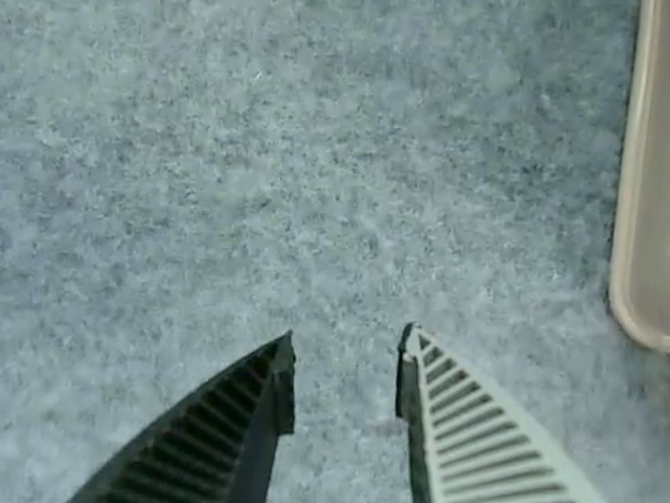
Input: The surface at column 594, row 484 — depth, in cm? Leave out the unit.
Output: 19
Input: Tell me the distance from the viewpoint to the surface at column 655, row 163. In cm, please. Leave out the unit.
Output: 18
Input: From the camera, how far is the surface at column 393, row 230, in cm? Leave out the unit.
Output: 19
